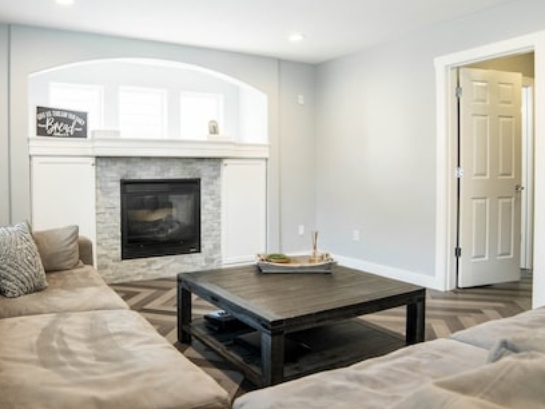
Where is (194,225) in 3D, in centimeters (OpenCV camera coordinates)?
(-86, 22, 482)

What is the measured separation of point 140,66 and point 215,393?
208 inches

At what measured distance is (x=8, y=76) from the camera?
3665mm

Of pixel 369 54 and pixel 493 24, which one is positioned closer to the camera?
pixel 493 24

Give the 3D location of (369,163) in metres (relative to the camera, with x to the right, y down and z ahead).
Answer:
(1.01, -0.44, 4.91)

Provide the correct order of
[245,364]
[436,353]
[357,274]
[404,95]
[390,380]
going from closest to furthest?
[390,380], [436,353], [245,364], [357,274], [404,95]

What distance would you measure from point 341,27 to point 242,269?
7.98 ft

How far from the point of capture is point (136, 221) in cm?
446

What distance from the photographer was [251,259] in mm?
5165

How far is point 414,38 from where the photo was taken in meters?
4.36

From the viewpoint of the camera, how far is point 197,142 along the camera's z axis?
4.58 m

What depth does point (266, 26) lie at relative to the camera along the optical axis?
3951 mm

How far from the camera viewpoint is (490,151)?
449cm

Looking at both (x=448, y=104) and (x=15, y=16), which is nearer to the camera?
(x=15, y=16)

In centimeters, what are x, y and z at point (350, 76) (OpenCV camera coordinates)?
(85, -143, 505)

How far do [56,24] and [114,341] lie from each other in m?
3.21

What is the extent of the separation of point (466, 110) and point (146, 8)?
2.97 metres

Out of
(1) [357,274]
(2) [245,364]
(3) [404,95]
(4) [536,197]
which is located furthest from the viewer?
(3) [404,95]

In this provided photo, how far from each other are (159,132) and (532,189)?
4.50 metres

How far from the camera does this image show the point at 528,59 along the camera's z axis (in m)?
5.09

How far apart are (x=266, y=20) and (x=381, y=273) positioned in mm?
2764

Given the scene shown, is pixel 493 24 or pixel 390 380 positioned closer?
pixel 390 380

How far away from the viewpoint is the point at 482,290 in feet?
14.4
